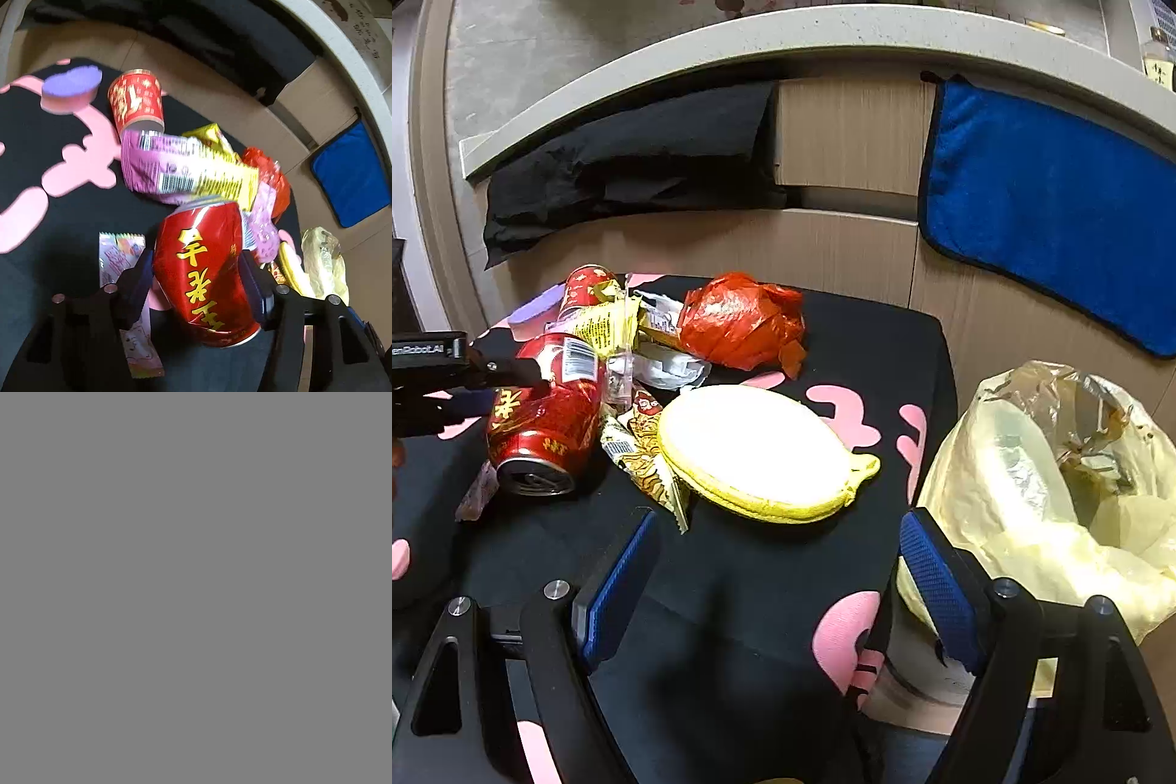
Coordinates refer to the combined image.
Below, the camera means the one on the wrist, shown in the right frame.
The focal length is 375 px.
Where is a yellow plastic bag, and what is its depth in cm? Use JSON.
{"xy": [1056, 486], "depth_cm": 17.4}
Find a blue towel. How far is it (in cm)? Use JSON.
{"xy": [1070, 206], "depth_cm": 23.5}
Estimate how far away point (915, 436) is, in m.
0.24
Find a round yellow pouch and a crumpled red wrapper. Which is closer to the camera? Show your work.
Round yellow pouch: at (758, 449), depth ≈ 20.1 cm
Crumpled red wrapper: at (739, 328), depth ≈ 26.3 cm
Compare the depths: 20.1 < 26.3
Closer: round yellow pouch
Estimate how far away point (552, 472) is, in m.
0.19
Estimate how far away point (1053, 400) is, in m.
0.21
